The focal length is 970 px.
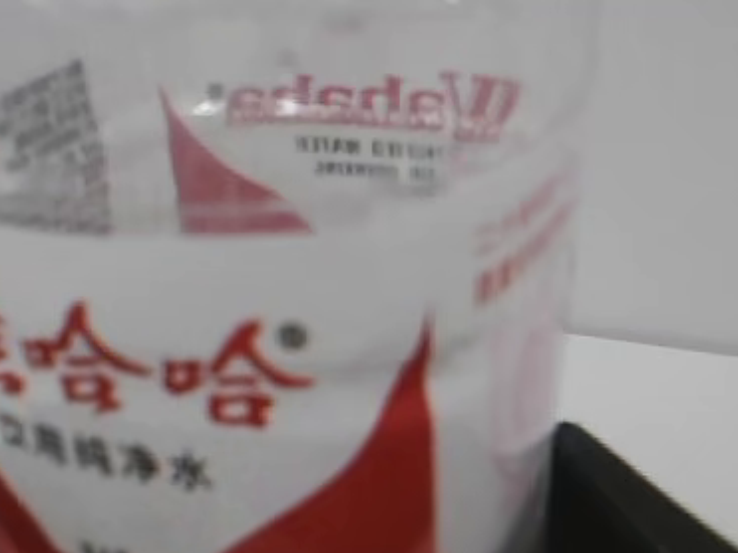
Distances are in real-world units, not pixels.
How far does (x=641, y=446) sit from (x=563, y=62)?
0.117 m

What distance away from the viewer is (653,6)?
29.4 centimetres

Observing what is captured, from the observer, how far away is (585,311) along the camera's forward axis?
0.348 meters

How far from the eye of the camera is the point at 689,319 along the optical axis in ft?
1.112

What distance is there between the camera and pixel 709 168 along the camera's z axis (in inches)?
12.27

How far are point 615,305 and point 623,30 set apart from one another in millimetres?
94

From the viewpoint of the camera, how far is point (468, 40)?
30.8 centimetres

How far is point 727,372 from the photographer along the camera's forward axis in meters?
0.319

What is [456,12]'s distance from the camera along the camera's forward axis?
30.5 cm

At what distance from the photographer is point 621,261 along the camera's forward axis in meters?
0.336

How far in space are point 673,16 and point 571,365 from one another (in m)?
0.110

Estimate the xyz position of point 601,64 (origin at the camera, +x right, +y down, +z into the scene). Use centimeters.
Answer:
(7.0, -6.4, 30.5)

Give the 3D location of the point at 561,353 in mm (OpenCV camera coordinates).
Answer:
(63, 25, 327)

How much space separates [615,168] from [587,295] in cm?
4.8

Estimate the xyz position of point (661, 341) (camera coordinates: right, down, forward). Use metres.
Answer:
(0.099, 0.022, 0.346)

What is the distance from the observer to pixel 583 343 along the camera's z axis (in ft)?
1.100
